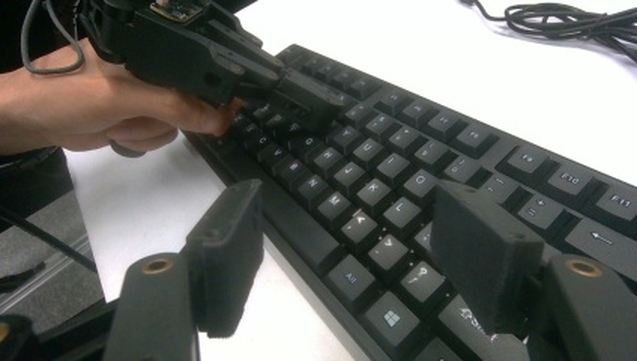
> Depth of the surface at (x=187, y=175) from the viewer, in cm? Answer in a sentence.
The distance from the camera to the surface at (x=187, y=175) is 24.6 cm.
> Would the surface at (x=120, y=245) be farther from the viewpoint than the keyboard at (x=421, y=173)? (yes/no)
yes
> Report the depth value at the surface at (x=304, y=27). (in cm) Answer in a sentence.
In this image, the depth of the surface at (x=304, y=27) is roughly 34.6 cm.
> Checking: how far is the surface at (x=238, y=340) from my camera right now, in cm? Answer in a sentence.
From the lens, the surface at (x=238, y=340) is about 15.4 cm away.
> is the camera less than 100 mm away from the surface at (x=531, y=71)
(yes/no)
no
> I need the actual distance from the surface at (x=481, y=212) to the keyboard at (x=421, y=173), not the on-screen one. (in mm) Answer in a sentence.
The distance separating the surface at (x=481, y=212) and the keyboard at (x=421, y=173) is roughly 93 mm.
